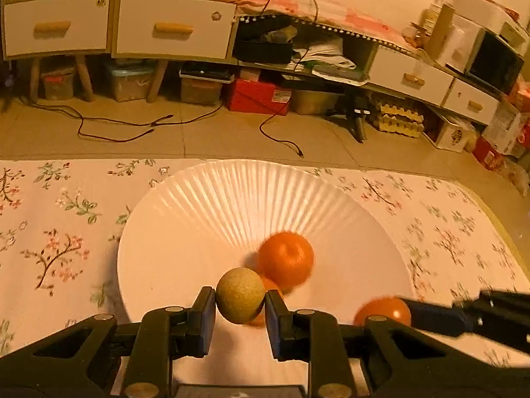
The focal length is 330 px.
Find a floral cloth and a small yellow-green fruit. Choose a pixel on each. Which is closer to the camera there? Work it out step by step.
Floral cloth: pixel (8, 250), depth ~ 20.8 cm
Small yellow-green fruit: pixel (240, 290), depth ~ 14.9 cm
Depths: 14.9 < 20.8
Closer: small yellow-green fruit
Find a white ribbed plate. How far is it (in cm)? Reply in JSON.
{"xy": [201, 224], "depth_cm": 24.4}
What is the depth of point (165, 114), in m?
1.02
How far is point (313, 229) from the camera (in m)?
0.27
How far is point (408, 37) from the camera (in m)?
1.15
